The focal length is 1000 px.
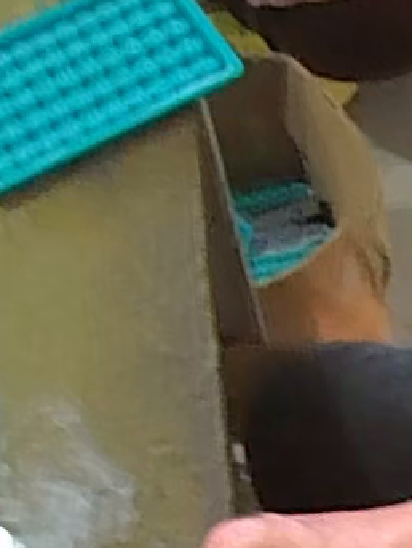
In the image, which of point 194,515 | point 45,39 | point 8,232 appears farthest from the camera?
point 45,39

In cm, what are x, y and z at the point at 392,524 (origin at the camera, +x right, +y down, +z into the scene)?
(4.9, 6.6, 25.8)

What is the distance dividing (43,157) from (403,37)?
2.719ft

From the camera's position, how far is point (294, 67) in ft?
3.372

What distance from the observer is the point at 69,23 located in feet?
1.617

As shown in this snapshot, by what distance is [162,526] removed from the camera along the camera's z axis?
1.142 ft

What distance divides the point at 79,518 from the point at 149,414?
0.149 ft

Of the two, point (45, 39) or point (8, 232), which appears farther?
point (45, 39)

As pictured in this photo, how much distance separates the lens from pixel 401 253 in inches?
49.63

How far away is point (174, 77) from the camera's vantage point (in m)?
0.462

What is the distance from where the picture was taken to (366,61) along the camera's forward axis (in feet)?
3.982

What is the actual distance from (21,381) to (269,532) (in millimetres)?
161

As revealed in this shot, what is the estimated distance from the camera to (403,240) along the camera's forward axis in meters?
1.254

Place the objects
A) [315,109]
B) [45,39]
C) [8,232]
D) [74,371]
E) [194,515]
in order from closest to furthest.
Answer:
1. [194,515]
2. [74,371]
3. [8,232]
4. [45,39]
5. [315,109]

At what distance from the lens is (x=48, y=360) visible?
1.291ft

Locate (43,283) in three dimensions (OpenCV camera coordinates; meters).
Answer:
(-0.066, 0.004, 0.414)

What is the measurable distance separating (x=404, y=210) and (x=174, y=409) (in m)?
0.914

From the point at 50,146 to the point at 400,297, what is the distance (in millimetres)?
907

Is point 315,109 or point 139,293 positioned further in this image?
point 315,109

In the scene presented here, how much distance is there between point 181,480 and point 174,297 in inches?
3.00

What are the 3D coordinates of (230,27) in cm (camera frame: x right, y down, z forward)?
(3.1, -30.1, 123.9)

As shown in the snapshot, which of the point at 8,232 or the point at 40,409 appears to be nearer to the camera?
the point at 40,409

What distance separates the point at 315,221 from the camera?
1.150m
